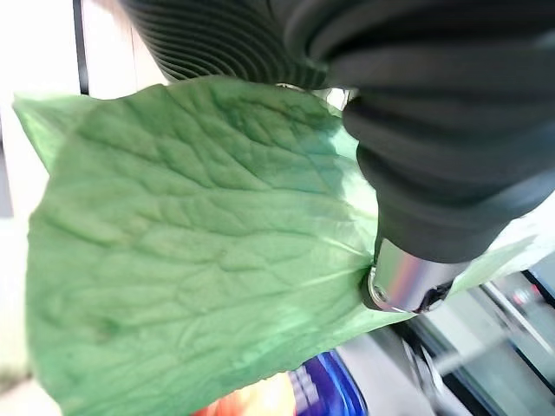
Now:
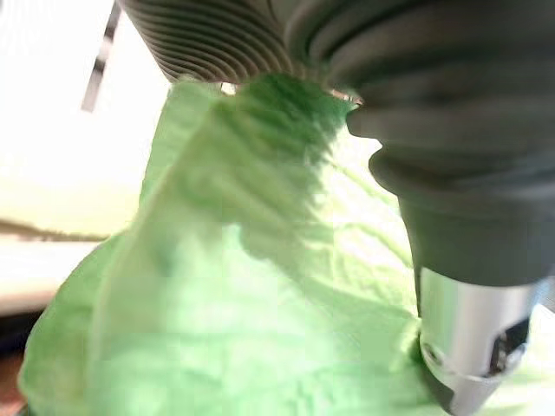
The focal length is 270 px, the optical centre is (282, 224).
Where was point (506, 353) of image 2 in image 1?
on the gripper
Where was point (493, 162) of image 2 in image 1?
on the gripper
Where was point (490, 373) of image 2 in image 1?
on the gripper
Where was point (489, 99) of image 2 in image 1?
on the gripper
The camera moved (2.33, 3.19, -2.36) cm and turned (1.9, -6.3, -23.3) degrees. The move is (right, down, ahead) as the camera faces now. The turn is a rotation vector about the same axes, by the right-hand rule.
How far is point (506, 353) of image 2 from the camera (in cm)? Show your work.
Same point in image 1: it moves with the camera, so can't triangulate
Depth: about 5.7 cm
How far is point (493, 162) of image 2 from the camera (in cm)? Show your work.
Same point in image 1: it moves with the camera, so can't triangulate
Depth: about 4.1 cm
